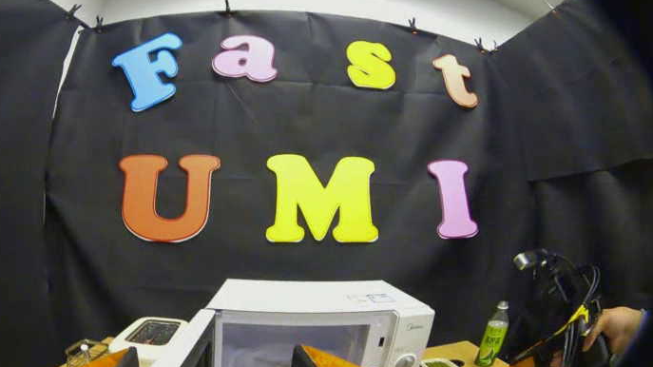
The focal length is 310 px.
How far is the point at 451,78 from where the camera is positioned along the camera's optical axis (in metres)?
1.093

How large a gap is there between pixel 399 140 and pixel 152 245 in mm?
842

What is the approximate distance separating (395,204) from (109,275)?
0.885 metres

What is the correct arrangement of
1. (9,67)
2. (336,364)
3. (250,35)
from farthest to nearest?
1. (250,35)
2. (9,67)
3. (336,364)

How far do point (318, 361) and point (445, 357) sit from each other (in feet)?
2.574

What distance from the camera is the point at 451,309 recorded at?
2.893 feet

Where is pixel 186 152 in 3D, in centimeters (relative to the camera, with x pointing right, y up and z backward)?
(-39.9, 11.1, -81.5)

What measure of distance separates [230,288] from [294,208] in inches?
13.64

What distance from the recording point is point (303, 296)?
53.8 cm

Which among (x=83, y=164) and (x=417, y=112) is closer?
(x=83, y=164)

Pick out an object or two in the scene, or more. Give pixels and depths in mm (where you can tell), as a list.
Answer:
- white microwave (319, 336): 516 mm
- green bottle (490, 336)
- small wire holder (82, 350)
- white toaster (145, 336): 393 mm

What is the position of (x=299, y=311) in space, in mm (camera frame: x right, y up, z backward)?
(-31, -223, -434)

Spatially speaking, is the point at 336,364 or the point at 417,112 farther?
the point at 417,112

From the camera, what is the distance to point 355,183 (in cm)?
91.2

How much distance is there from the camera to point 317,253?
83.8cm

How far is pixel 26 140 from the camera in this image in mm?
546

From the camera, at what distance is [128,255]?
2.256 feet

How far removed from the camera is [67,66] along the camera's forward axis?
0.711 metres
